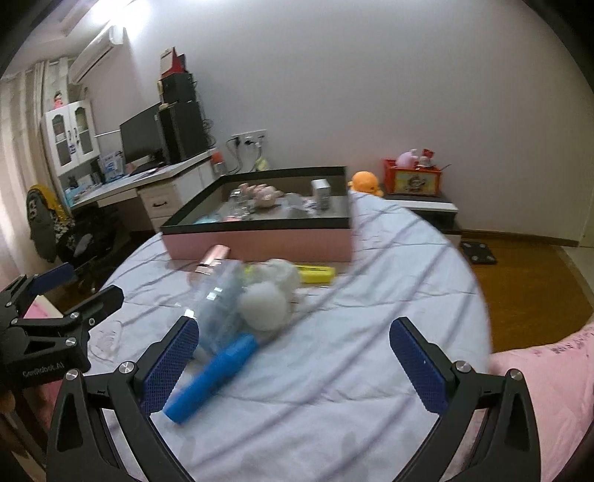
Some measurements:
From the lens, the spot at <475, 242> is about 1.321 m away.
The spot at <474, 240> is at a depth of 1.337 m.
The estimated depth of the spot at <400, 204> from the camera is 1.063 m.
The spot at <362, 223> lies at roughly 0.342 m from the camera.
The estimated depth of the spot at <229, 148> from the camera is 1.395 m.
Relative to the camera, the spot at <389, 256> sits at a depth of 0.269 m.
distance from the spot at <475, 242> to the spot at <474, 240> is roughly 0.024 m
